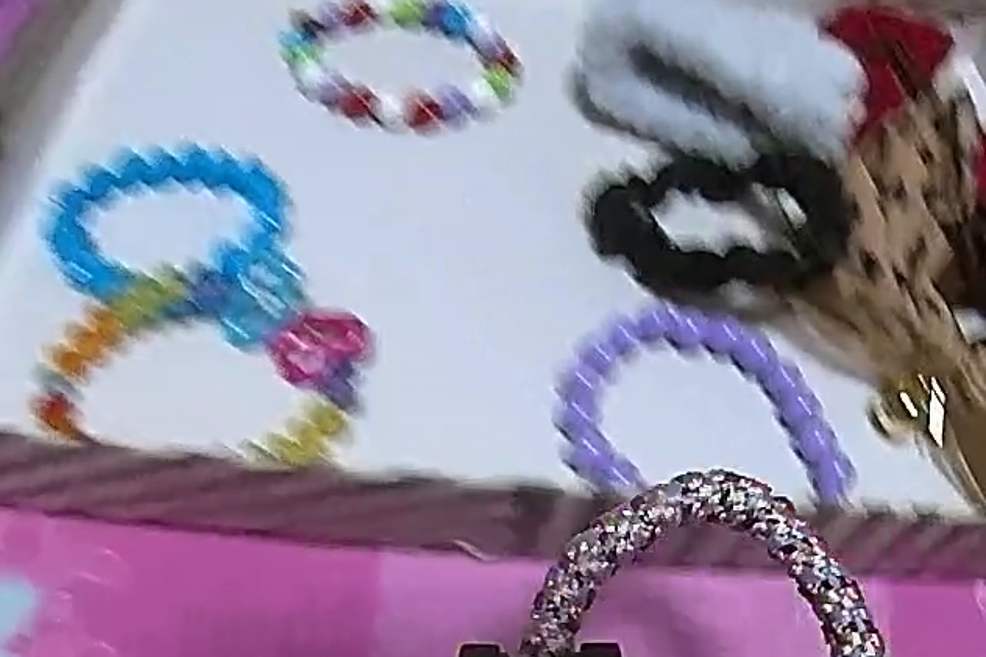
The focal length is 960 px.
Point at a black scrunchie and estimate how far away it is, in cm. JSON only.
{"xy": [624, 227], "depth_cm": 25.0}
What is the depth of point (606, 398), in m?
0.23
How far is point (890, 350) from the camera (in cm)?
23.4
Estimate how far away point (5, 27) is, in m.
0.28
